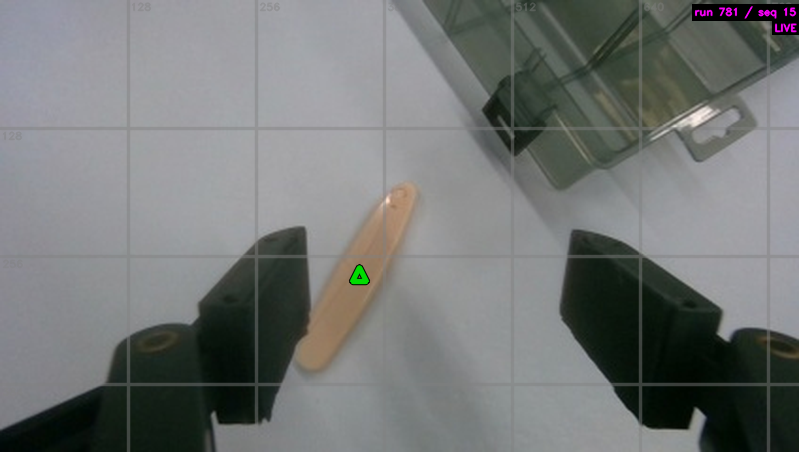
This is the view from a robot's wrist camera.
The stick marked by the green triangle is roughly 2 cm across.
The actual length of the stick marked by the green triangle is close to 8 cm.
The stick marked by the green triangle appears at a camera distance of 16 cm.
